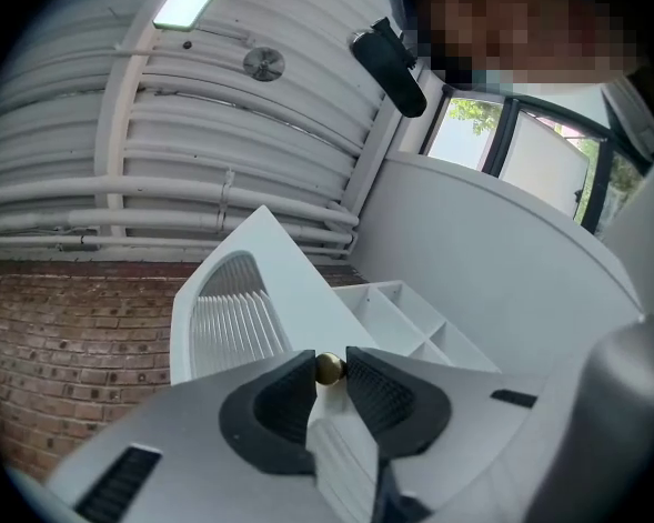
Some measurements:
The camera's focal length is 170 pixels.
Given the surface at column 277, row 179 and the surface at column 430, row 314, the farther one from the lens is the surface at column 277, row 179.
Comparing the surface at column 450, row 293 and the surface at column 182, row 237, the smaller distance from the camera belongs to the surface at column 182, row 237.
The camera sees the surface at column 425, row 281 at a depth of 42.7 inches.
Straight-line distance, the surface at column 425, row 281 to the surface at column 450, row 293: 7.4 inches.
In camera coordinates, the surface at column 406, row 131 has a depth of 46.2 inches.
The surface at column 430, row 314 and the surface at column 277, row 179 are 52.4 inches apart.
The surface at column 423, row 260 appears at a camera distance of 43.3 inches.
